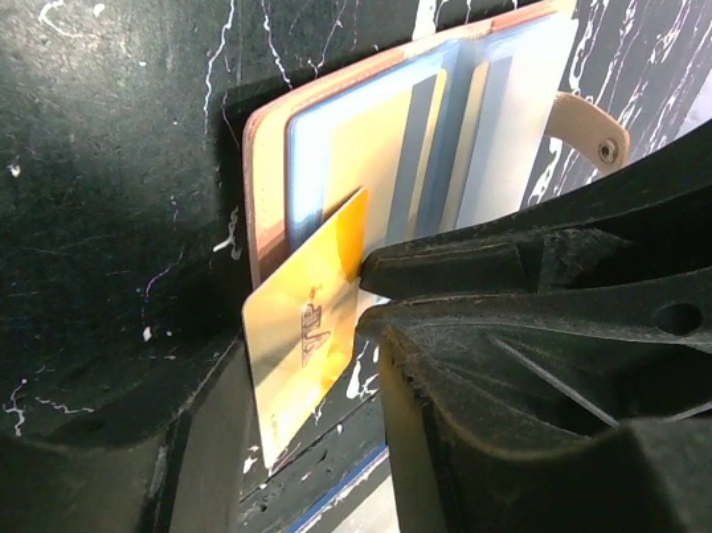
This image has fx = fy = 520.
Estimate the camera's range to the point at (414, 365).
Approx. 11 cm.
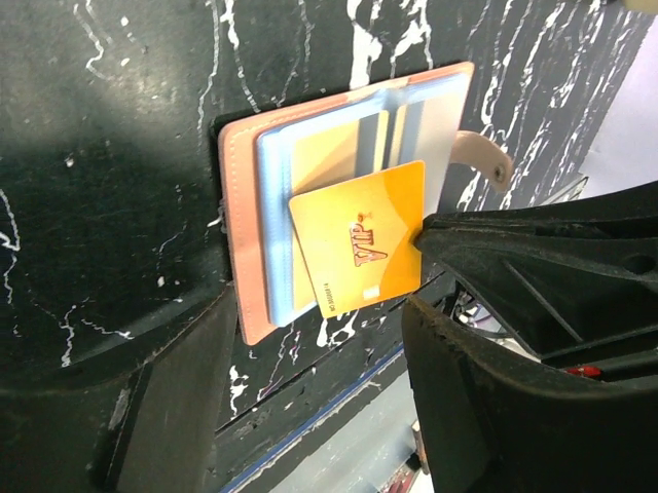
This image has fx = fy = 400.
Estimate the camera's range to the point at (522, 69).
Approx. 28 cm.
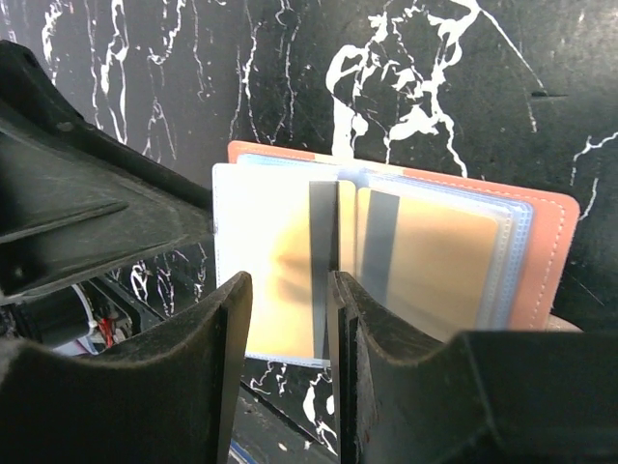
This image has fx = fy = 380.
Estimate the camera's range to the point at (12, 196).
Approx. 14 cm.
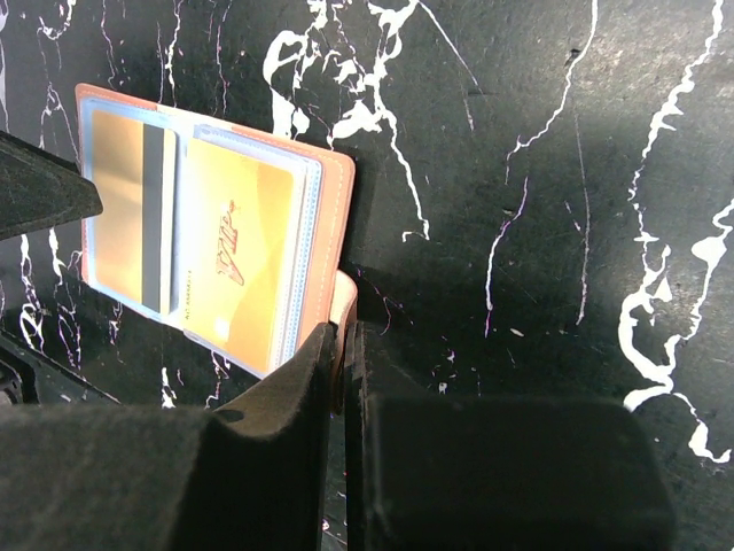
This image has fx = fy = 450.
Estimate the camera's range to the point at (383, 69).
Approx. 15 cm.
